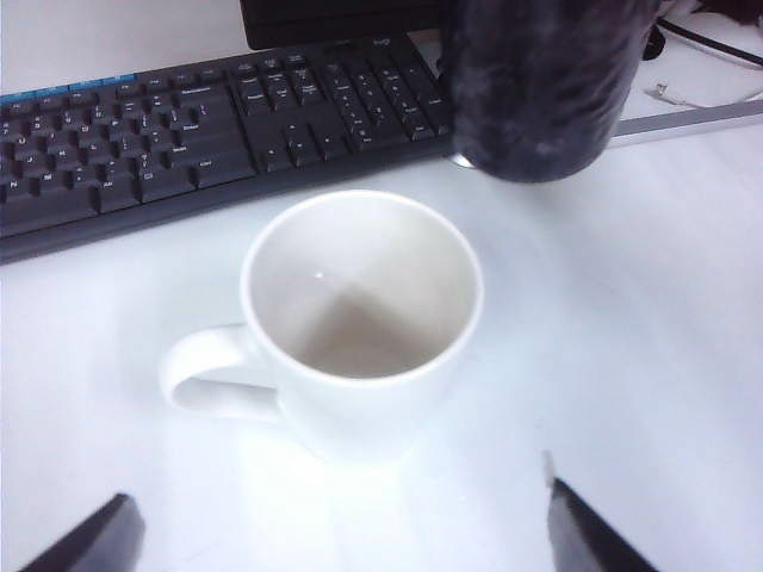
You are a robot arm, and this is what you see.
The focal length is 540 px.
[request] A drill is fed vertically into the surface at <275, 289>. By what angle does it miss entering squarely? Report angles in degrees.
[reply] 84
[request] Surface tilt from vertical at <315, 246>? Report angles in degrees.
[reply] 4
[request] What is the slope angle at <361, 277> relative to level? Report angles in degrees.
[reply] 86
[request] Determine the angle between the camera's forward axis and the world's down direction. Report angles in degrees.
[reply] 33
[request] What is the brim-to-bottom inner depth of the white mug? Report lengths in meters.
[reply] 0.11
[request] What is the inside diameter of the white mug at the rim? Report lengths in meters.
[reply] 0.08
